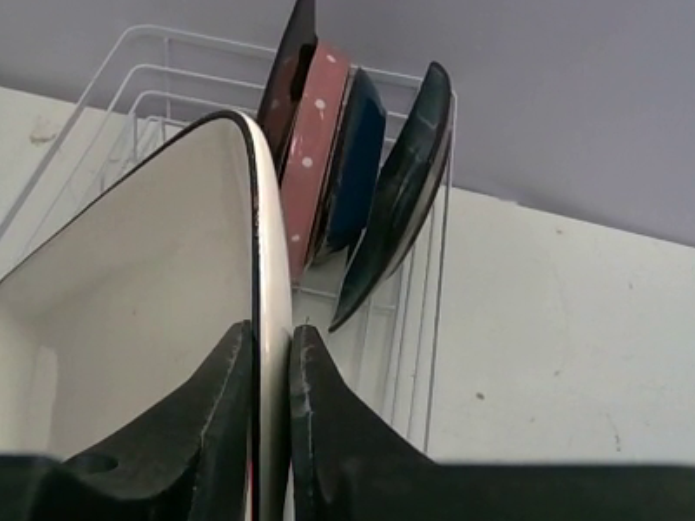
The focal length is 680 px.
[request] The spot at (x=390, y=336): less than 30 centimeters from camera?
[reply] Nope
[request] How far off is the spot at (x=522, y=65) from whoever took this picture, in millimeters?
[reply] 578 millimeters
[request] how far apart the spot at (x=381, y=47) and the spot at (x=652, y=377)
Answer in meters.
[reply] 0.363 meters
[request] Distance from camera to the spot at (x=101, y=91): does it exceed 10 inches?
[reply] Yep
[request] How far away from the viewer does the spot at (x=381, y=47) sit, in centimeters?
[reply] 59.0 centimeters
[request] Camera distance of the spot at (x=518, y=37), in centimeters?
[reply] 56.0 centimeters
